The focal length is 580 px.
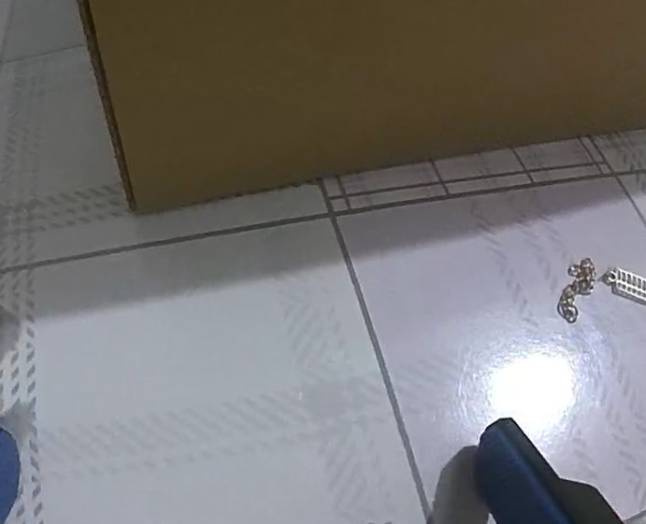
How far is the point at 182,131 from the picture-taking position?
12.4cm

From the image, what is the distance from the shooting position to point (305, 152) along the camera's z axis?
14.4 centimetres

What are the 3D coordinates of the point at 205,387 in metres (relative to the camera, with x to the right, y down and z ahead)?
(-0.025, 0.027, 0.121)

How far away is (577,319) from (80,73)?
6.85 inches

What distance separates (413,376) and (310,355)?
2.4cm

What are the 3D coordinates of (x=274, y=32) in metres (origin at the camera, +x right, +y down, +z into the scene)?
(-0.009, -0.046, 0.109)

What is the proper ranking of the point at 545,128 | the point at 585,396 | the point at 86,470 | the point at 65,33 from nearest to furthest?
the point at 86,470, the point at 585,396, the point at 545,128, the point at 65,33

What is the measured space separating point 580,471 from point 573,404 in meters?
0.016

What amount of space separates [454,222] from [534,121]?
0.044m

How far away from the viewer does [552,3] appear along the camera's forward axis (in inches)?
4.83

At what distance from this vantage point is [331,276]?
14.0cm

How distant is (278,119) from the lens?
13.1 cm

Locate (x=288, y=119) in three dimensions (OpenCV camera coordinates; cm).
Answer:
(-0.8, -3.3, 13.1)

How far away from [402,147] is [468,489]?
0.090m

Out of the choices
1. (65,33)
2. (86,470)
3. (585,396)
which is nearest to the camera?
(86,470)

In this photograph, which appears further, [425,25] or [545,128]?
[545,128]

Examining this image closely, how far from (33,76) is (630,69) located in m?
0.199

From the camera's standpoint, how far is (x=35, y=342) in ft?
0.399

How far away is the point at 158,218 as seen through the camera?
0.475ft

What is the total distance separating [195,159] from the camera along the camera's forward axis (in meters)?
0.133

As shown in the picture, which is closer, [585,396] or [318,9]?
[318,9]

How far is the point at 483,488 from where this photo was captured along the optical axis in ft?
0.357
